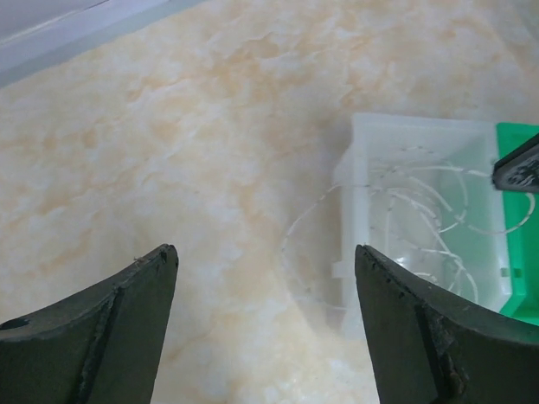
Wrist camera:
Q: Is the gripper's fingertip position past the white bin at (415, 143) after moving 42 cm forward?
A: yes
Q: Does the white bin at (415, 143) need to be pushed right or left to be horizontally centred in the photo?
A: left
